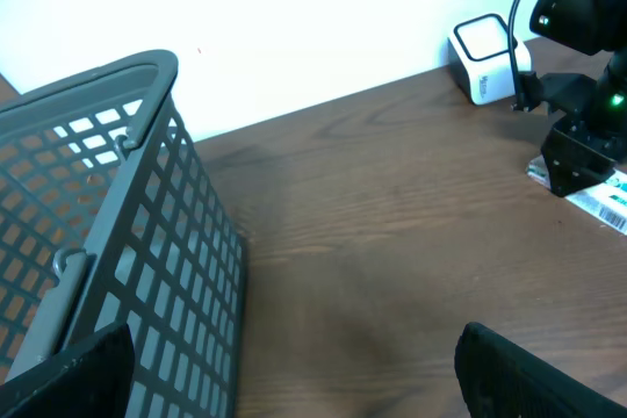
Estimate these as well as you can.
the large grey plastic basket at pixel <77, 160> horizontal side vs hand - Left.
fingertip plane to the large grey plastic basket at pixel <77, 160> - 0.355 m.
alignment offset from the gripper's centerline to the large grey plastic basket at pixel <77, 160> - 0.260 m to the left, 0.073 m down.
